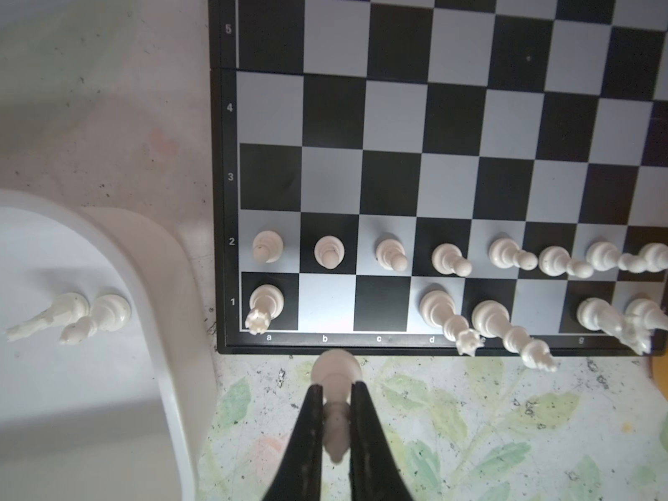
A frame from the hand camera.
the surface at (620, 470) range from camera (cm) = 21.7
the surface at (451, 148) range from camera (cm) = 14.9
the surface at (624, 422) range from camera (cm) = 20.9
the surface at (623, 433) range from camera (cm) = 21.0
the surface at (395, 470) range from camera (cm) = 6.5
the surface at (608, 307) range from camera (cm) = 16.0
